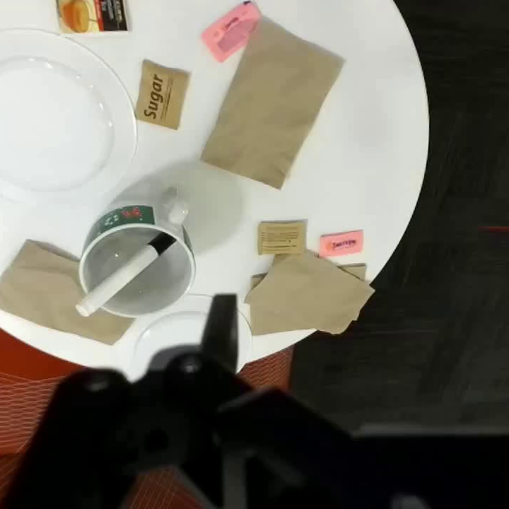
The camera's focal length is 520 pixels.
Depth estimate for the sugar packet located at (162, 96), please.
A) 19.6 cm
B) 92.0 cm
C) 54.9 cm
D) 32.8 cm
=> C
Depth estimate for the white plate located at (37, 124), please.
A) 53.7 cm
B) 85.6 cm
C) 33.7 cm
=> A
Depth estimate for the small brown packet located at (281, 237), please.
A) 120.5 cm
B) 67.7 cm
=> B
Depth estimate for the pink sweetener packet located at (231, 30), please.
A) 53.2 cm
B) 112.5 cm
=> A
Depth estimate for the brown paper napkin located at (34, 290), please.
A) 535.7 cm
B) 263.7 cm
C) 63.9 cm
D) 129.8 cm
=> C
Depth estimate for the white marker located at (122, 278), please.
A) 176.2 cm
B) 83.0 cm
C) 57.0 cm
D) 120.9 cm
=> C
